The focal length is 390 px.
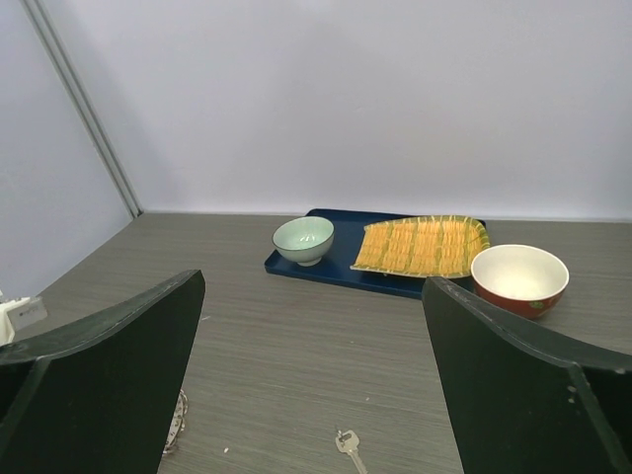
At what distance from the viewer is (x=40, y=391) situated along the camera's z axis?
2.52 inches

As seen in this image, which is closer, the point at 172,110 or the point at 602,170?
the point at 602,170

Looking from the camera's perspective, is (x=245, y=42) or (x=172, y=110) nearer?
(x=245, y=42)

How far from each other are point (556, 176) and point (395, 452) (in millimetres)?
540

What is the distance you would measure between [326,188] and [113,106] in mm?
547

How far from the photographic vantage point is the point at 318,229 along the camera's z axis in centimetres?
72.2

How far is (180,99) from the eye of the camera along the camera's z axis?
83.5cm

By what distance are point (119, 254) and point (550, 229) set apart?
87.7 centimetres

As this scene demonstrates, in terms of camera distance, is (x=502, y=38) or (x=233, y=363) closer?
(x=233, y=363)

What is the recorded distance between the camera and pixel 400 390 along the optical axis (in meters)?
0.461

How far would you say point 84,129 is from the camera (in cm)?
93.6

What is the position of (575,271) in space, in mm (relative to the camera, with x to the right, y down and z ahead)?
(386, 51, 573)

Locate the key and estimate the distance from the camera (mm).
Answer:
(347, 446), 415 mm

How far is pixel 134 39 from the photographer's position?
2.590ft

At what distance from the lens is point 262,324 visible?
598 millimetres

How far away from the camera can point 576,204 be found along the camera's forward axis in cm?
68.0

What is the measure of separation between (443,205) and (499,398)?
2.360 feet

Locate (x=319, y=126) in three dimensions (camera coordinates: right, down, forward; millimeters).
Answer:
(4, -217, 764)
